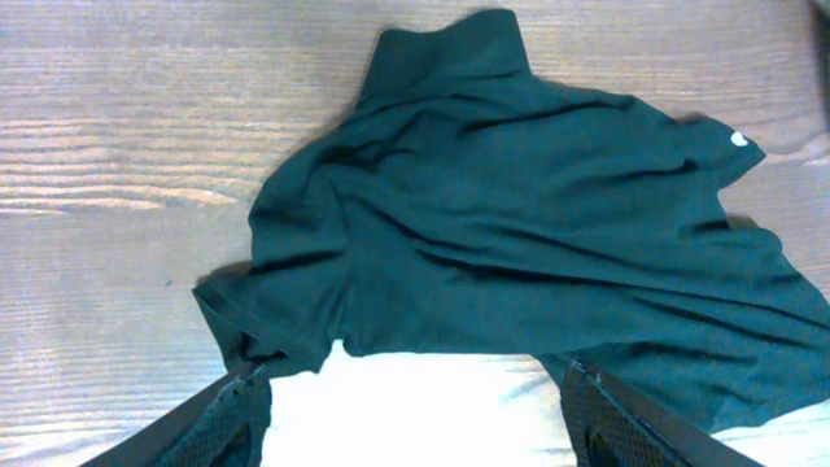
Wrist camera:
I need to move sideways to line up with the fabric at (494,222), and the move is 2.7 in right.
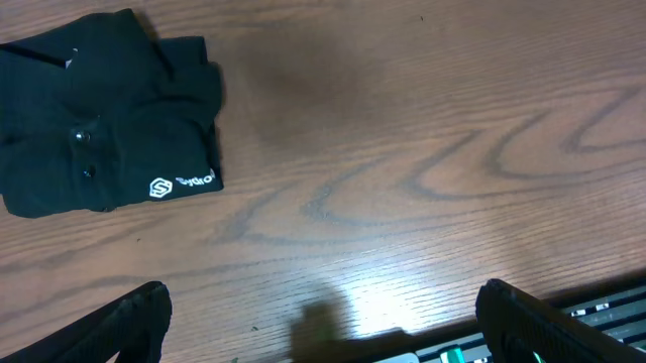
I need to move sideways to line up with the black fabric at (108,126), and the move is 8.4 in left.
